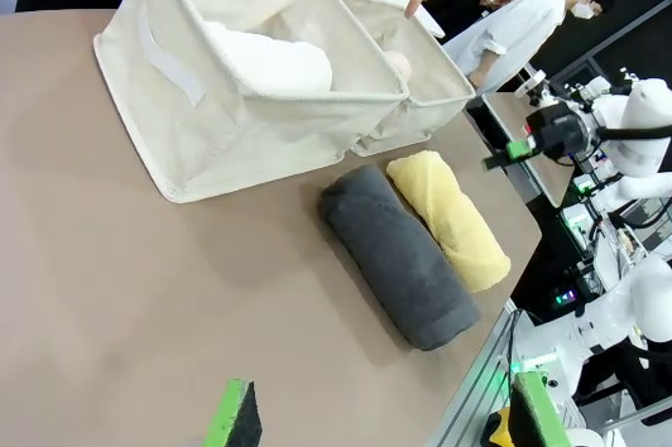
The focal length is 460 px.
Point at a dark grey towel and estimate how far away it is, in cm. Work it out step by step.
Pixel: (408, 273)
Endpoints: (344, 177), (452, 339)
Span in pixels = √((452 - 344)² + (339 - 177)²) = 195 px
Real span ≈ 20.4 cm
Depth = focal length · real span / span in pixels = 460 · 20.4 / 195 = 48.1 cm
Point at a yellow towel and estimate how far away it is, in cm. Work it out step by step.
Pixel: (422, 177)
Endpoints: (409, 156), (494, 285)
Span in pixels = √((494 - 409)² + (285 - 156)²) = 154 px
Real span ≈ 21.6 cm
Depth = focal length · real span / span in pixels = 460 · 21.6 / 154 = 64.5 cm
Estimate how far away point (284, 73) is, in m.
0.45
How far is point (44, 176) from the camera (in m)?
0.29
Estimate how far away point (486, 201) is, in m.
0.91
